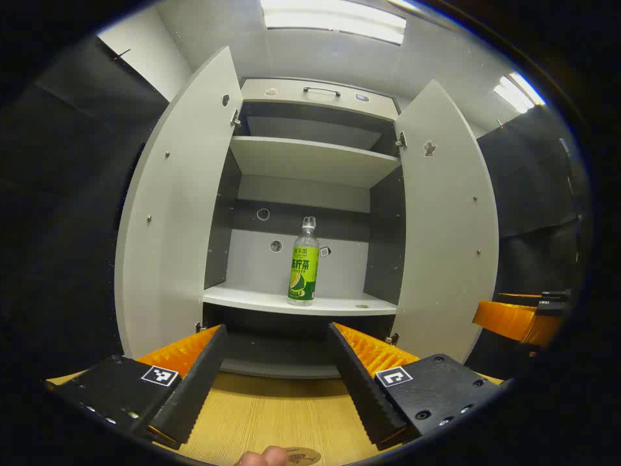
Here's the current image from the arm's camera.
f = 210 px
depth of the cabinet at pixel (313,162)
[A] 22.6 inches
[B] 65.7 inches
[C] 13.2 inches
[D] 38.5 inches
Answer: A
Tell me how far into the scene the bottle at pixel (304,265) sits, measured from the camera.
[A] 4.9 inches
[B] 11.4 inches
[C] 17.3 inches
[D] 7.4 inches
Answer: C
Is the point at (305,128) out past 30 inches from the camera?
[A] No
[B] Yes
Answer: A
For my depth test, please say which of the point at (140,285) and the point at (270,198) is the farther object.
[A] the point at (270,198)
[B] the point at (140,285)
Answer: A
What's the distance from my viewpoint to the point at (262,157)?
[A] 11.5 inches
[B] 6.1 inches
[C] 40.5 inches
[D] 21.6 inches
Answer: D
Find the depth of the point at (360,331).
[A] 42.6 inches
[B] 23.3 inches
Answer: B
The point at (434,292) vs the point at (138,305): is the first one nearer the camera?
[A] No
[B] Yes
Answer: A
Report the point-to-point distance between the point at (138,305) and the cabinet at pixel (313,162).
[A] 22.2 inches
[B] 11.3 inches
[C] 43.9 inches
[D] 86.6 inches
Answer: A
